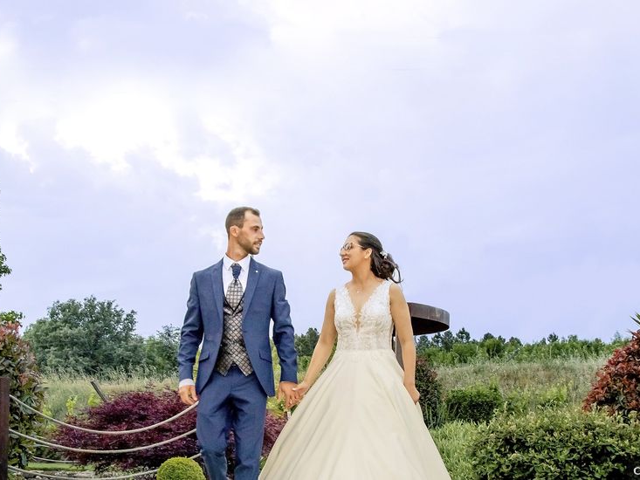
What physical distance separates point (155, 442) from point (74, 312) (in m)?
23.7

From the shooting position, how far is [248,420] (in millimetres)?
5501

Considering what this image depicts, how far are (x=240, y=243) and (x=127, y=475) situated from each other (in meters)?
4.96

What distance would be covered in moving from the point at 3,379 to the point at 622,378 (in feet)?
23.0

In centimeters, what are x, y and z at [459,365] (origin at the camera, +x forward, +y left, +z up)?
(2590, -448, -402)

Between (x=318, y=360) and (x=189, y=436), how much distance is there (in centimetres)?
432

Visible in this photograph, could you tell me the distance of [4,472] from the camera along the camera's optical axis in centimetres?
738

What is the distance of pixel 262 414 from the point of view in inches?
219

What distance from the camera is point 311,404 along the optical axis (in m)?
6.24

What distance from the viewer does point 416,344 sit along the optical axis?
31184mm

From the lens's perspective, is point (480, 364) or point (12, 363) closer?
point (12, 363)

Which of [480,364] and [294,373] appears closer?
[294,373]

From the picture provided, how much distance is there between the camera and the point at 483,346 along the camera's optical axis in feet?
94.9

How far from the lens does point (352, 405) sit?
239 inches

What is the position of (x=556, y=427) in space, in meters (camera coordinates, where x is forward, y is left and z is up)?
(8.26, -2.41, -1.91)

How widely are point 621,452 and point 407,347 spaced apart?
122 inches

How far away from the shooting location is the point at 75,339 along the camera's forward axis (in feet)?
105

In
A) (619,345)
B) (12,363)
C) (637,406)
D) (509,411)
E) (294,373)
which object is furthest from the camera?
(619,345)

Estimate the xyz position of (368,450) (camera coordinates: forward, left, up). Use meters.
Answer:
(5.83, -0.35, -1.53)

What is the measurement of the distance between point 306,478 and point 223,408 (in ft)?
2.73

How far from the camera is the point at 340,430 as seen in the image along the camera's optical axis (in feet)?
19.6

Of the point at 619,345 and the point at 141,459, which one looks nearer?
the point at 141,459

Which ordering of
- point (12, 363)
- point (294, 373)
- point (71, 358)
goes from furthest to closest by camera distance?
point (71, 358) > point (12, 363) > point (294, 373)
